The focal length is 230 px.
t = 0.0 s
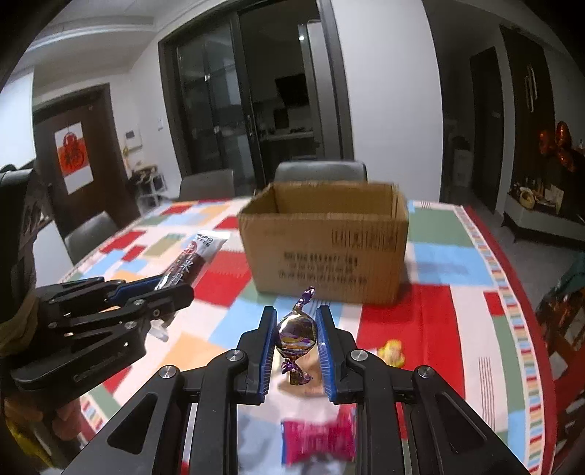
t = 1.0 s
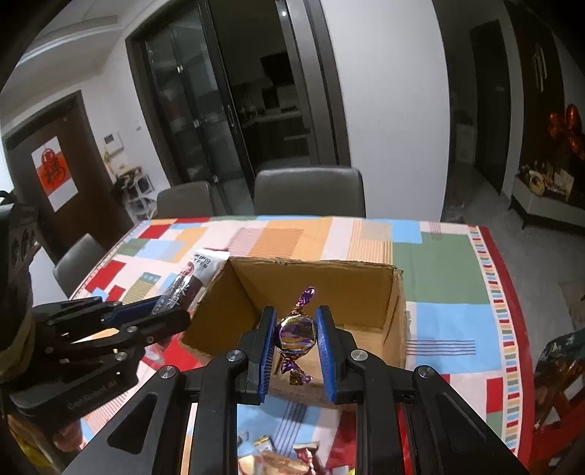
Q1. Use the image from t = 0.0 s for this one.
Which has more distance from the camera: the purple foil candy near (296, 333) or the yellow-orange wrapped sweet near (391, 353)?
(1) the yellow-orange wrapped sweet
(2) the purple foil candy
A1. (1)

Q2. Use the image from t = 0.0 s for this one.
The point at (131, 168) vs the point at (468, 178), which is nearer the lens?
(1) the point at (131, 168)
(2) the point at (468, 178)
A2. (1)

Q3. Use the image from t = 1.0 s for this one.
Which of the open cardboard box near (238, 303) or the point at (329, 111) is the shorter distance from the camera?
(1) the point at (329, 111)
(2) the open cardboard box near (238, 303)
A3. (2)

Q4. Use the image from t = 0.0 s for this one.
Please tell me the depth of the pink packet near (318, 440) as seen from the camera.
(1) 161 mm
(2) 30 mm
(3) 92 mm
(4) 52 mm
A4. (1)

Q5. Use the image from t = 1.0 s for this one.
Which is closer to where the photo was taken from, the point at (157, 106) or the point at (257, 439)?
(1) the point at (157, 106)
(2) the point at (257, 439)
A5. (2)

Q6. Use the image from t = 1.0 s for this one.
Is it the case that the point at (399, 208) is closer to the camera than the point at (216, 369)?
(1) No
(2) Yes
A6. (1)

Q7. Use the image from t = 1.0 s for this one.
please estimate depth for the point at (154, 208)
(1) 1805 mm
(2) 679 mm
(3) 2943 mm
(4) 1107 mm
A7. (1)

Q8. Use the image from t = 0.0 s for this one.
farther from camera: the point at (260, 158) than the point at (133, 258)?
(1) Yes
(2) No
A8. (1)

